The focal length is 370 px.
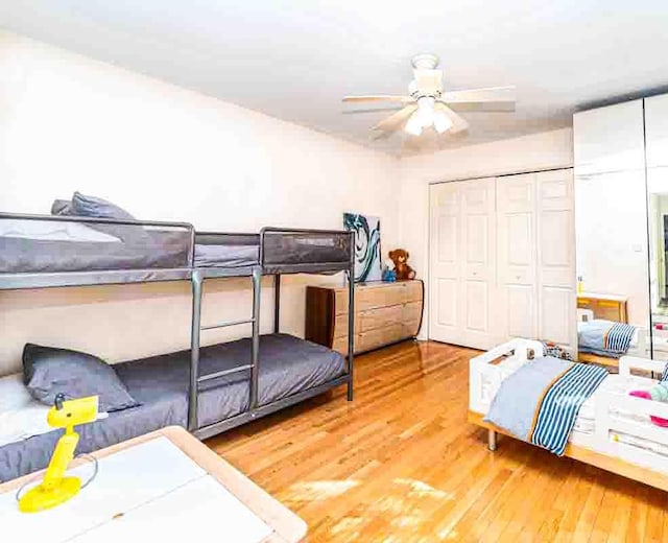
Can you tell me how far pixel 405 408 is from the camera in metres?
2.98

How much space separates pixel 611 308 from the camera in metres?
3.29

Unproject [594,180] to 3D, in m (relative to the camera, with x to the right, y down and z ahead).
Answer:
(2.35, -0.82, 3.34)

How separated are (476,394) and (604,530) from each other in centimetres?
90

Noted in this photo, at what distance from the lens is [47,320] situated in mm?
2504

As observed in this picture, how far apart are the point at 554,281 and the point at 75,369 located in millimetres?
4405

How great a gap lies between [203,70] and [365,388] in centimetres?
295

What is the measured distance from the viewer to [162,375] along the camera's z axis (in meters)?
2.50

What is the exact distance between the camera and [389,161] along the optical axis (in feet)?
16.9

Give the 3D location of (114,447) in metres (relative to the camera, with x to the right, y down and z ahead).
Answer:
(-0.87, 0.70, 1.47)

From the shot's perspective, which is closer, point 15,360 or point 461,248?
point 15,360

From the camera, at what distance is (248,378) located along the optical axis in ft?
8.23

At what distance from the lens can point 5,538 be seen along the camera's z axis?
0.98 metres

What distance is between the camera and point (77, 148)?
2621mm

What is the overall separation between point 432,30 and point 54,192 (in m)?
2.69

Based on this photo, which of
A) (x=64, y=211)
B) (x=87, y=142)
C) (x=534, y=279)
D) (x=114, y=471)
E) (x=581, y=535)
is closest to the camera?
(x=114, y=471)

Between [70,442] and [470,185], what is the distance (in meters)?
4.67

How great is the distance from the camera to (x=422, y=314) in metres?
5.12

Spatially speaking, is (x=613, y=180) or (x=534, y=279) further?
(x=534, y=279)

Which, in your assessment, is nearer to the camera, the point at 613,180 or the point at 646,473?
the point at 646,473

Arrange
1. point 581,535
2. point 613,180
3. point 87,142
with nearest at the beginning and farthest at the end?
point 581,535 → point 87,142 → point 613,180

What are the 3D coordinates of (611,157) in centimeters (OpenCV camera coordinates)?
(242, -100, 324)

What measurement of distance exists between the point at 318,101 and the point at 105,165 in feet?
6.02
